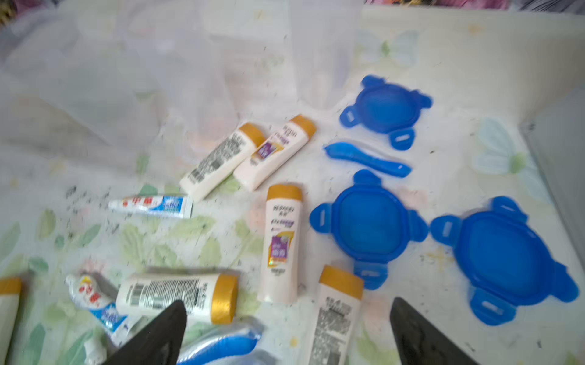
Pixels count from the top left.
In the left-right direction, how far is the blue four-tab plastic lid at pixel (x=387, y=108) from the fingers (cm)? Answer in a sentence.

To be in line with the blue four-tab plastic lid at pixel (x=387, y=108), the fingertips should slide 13.9 cm right.

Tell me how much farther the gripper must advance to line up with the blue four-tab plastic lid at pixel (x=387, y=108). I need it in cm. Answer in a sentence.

The forward distance from the fingertips along the approach axis to the blue four-tab plastic lid at pixel (x=387, y=108) is 24.6 cm.

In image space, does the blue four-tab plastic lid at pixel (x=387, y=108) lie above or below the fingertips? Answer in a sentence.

In the picture, the blue four-tab plastic lid at pixel (x=387, y=108) is above the fingertips.

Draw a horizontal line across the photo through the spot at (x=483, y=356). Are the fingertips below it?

No.

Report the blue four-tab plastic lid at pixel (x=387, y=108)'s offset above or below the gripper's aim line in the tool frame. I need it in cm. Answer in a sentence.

Measured in the wrist cam image, the blue four-tab plastic lid at pixel (x=387, y=108)'s vertical distance from the end effector's aim line is 5.6 cm up.

